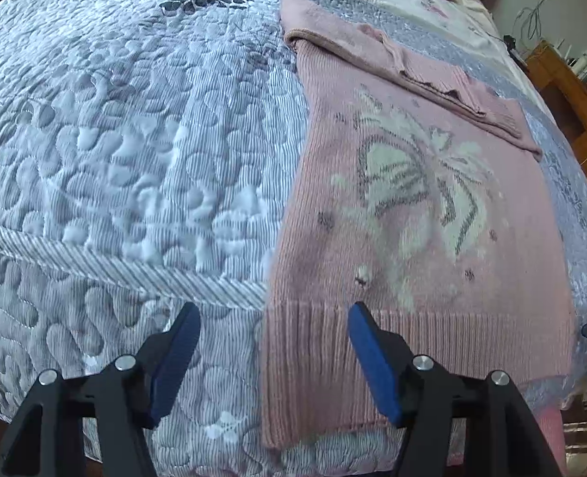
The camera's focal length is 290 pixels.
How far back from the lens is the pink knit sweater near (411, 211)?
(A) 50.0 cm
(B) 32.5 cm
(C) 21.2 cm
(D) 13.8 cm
(C) 21.2 cm
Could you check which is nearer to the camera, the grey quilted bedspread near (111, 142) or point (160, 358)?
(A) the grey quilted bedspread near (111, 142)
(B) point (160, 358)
(B) point (160, 358)
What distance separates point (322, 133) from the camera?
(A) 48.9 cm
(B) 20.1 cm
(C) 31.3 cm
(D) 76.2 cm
(B) 20.1 cm
